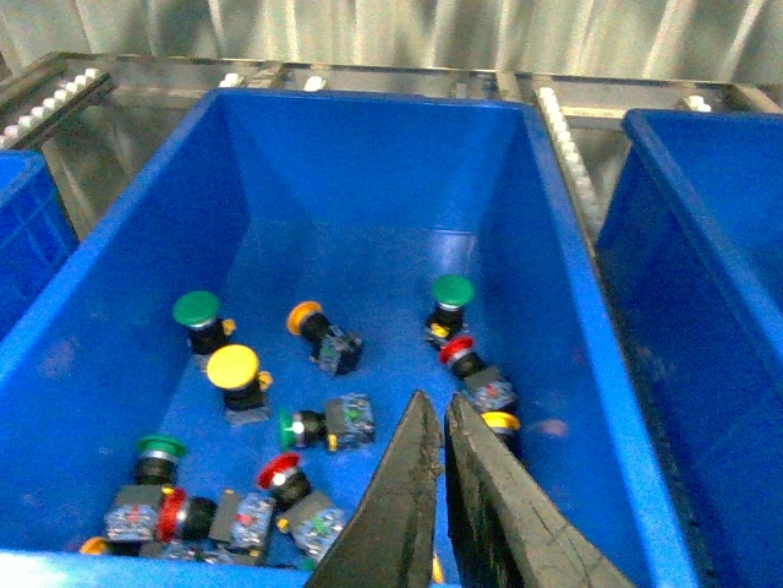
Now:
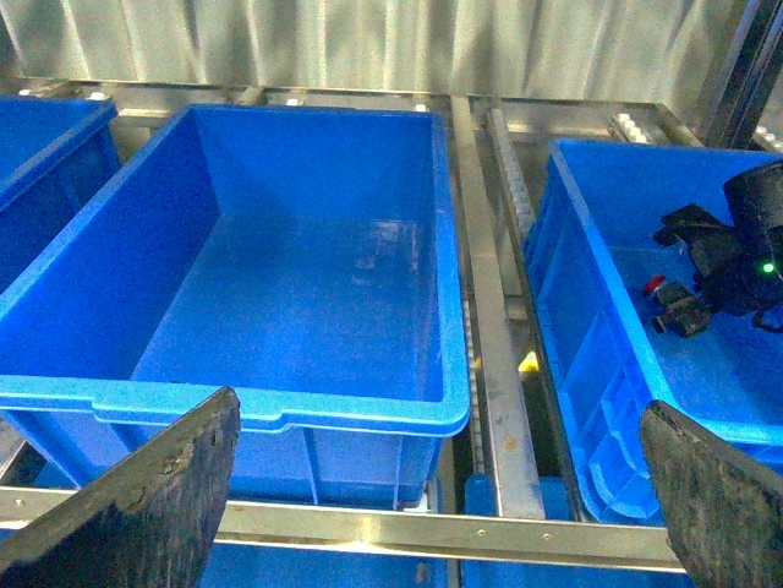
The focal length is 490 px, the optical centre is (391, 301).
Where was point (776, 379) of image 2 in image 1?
out of view
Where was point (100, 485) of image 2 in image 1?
on the gripper
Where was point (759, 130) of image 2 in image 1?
out of view
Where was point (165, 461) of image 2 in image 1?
on the gripper
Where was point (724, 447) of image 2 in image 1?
on the gripper
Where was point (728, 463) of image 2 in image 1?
on the gripper
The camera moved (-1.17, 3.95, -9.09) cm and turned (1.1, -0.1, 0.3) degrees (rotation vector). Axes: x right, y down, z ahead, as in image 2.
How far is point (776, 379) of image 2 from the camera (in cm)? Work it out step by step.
Same point in image 1: out of view, so can't triangulate
Depth ≈ 53.9 cm
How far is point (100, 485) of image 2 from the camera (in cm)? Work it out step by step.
Same point in image 1: it moves with the camera, so can't triangulate
Depth ≈ 6.9 cm
